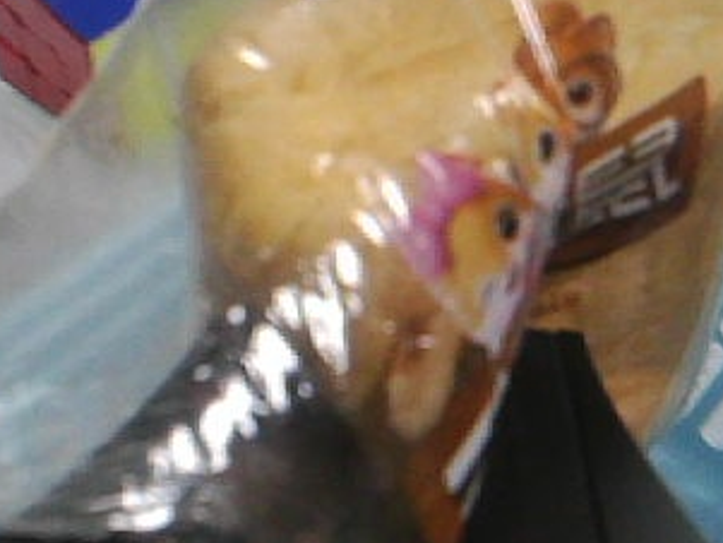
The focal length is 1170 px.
What distance is the surface at (354, 493) from the camera at?
Options: 89 mm | 42 mm | 9 mm | 20 mm
89 mm
Along the viewing direction, how far away is the surface at (323, 505)?
Options: 87 mm | 158 mm | 285 mm
87 mm
Give me the range from the camera to the surface at (582, 186).
Options: 59 mm | 126 mm | 183 mm | 86 mm
126 mm
The surface at (491, 239) closer than 40 mm to the lens?
Options: No | Yes
No
What is the depth value of the surface at (709, 176)?
Options: 136 mm | 52 mm | 84 mm | 220 mm
136 mm
Not the pixel distance, the real one: how far is the surface at (582, 186) from the surface at (323, 505)?
Options: 53 mm | 101 mm | 15 mm | 28 mm
53 mm
I'd like the distance from the camera to the surface at (551, 80).
Options: 78 mm | 117 mm
117 mm
What's the z-distance of the surface at (433, 138) from the camera?
Options: 1008 mm | 222 mm | 104 mm | 473 mm
104 mm
